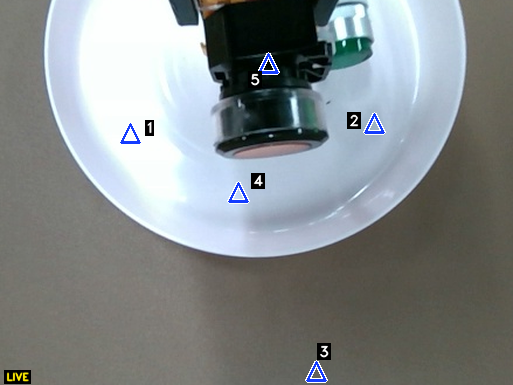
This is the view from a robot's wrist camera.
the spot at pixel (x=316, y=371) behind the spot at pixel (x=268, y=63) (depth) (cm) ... 8
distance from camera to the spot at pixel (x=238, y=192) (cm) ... 20
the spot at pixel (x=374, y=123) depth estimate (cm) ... 21
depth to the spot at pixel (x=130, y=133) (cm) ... 20
